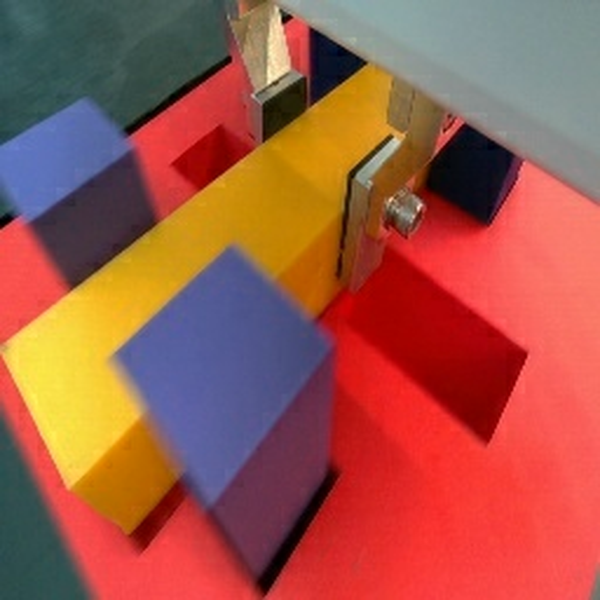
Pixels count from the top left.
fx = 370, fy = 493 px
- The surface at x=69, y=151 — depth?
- The camera is 9.9 centimeters from the surface at x=69, y=151.
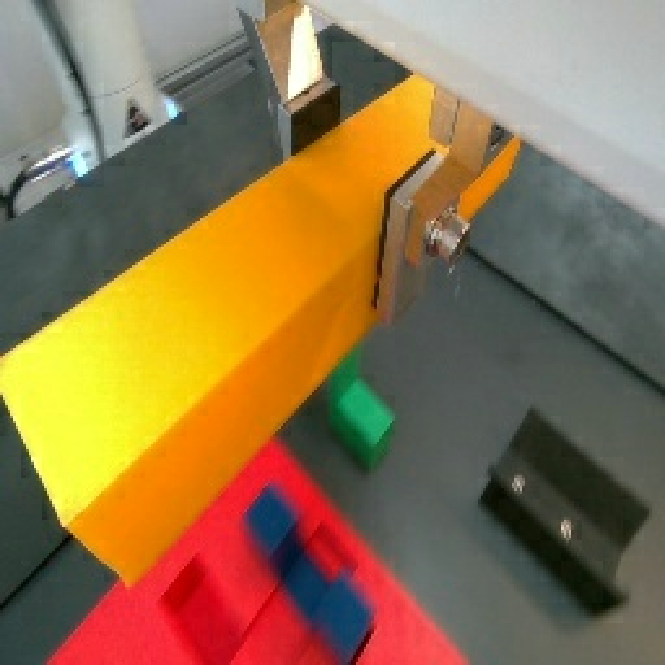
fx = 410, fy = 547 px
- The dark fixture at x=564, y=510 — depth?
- The camera is 39.5 centimeters from the dark fixture at x=564, y=510.
